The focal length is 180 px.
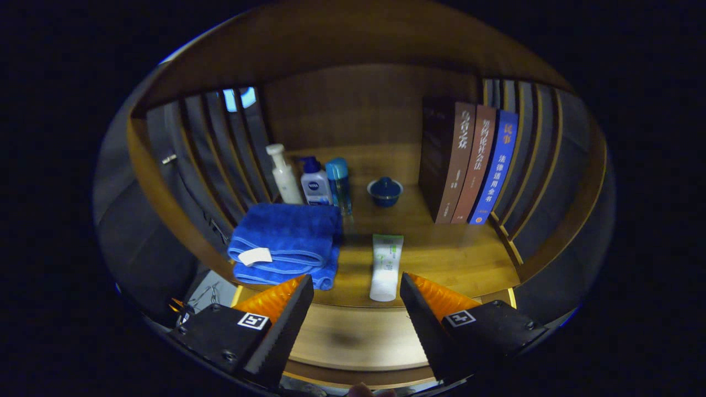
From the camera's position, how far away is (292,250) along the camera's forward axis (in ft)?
0.813

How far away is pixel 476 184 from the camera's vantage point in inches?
10.76

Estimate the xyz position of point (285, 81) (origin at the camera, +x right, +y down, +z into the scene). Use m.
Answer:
(-0.168, -0.336, 0.301)

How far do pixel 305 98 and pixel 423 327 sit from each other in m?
0.475

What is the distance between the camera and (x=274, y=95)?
0.325 metres

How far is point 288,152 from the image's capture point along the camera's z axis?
0.436 metres

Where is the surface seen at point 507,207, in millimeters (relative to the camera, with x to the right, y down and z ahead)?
(295, 4, 263)

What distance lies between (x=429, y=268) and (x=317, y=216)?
0.712ft

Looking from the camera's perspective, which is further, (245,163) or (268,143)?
(268,143)

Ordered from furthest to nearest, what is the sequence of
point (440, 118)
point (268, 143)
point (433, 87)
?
point (268, 143)
point (433, 87)
point (440, 118)

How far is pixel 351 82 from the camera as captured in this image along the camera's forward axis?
30.7 centimetres

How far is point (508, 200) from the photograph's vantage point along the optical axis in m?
0.278

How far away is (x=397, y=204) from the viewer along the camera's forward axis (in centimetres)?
42.2

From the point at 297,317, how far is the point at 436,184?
1.125 ft

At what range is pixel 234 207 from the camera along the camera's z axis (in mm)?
309

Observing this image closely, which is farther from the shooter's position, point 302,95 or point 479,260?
point 302,95

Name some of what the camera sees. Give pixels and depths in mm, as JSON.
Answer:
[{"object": "towel", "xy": [283, 242], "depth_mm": 260}]

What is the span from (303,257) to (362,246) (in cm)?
11.6
